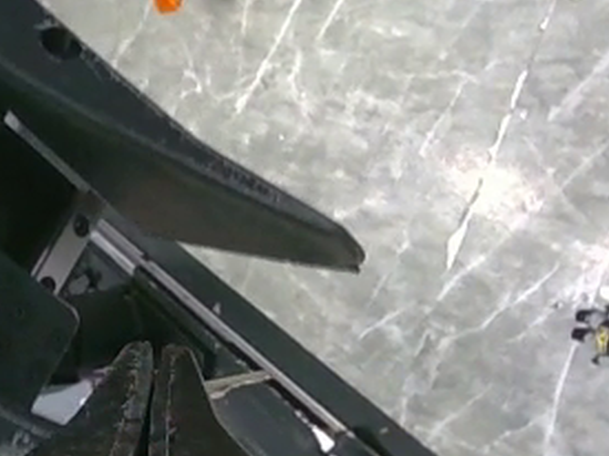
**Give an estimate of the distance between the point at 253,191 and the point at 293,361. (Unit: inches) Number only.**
16.2

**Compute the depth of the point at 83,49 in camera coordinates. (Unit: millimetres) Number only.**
192

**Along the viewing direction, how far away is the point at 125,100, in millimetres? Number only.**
191

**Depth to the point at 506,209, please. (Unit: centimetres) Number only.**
46.4

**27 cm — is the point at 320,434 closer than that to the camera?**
no

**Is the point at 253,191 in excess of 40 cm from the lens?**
no

